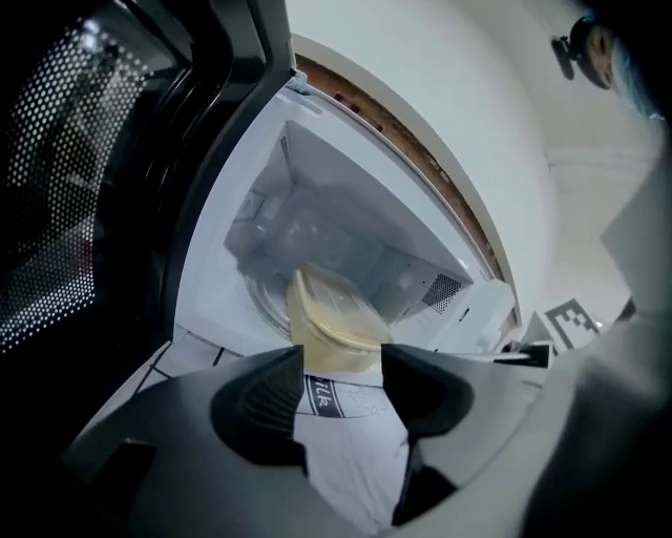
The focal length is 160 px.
Q1. Determine whether the microwave located at (314, 200) is located at a distance greater than 80 centimetres from the camera. Yes or no?
A1. no

Q2. When you look at this picture and think about how far things are from the camera, which would you say is nearer, point (267, 135) or point (211, 288)?
A2. point (267, 135)

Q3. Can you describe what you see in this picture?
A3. A gripper with black jaws is at a pale yellow, lidded container in front of an open white microwave, whose dark perforated door is on the left, while part of a person is visible in the upper right corner.

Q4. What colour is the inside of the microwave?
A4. The inside of the microwave is a light grey or whitish colour.

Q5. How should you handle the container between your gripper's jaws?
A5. Grip it firmly but gently by its sides and keep it level so that the lid stays on and nothing inside spills.

